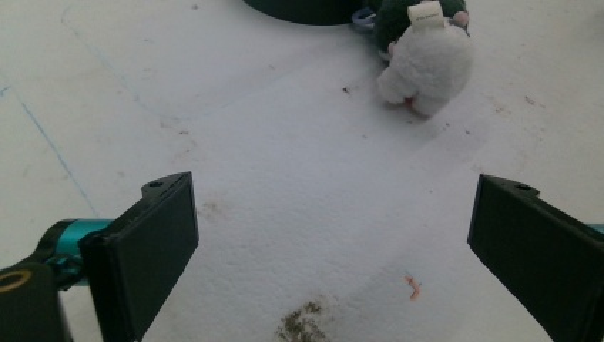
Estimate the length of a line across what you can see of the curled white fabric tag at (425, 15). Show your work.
Actual size: about 1.9 cm
Edge pixels: (409, 16), (442, 14)
Size in the image = sqrt((442 - 409)^2 + (16 - 14)^2) = 33 px
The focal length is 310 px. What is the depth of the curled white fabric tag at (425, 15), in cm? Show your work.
Depth = focal length * actual size / size in the image = 310 * 1.9 / 33 = 17.8 cm
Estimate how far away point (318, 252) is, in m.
0.15
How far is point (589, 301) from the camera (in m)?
0.06
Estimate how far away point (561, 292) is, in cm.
6.6
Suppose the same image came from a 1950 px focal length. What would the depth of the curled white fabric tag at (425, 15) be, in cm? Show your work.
Depth = focal length * actual size / size in the image = 1950 * 1.9 / 33 = 112.3 cm
